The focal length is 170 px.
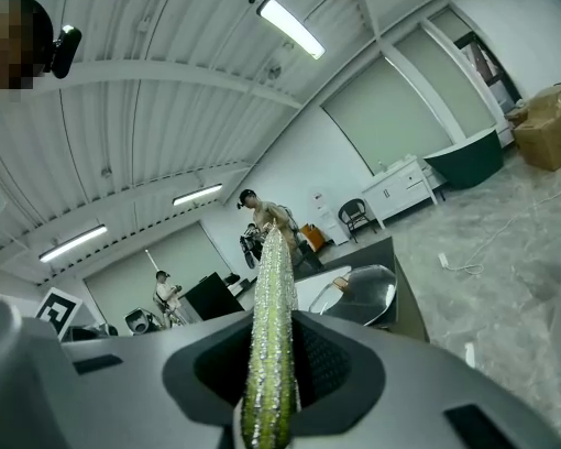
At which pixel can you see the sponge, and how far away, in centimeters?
(268,327), 7.1 centimeters

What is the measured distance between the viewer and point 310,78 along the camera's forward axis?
243.9 cm

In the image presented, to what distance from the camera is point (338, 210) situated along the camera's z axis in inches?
136.81

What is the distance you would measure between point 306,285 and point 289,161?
134.29 inches

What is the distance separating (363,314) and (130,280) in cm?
474.7

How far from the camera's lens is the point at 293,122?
3.352 m

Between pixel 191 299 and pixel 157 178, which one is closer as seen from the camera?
pixel 191 299

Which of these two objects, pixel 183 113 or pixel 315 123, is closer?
pixel 183 113

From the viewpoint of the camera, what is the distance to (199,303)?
1.206m

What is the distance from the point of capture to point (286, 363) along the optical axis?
2.31 inches

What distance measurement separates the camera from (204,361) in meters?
0.047

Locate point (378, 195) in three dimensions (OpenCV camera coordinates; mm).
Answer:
(1648, -495, 2525)

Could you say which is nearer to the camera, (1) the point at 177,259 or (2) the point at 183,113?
(2) the point at 183,113

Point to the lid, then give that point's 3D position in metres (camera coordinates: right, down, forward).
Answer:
(359, 291), at (0.257, 0.216, 0.488)

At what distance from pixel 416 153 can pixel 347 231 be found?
1996 mm

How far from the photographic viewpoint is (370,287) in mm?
464

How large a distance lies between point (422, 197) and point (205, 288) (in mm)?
3158

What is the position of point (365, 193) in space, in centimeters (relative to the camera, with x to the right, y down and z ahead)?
(145.9, -54.3, 263.8)

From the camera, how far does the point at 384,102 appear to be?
2310mm
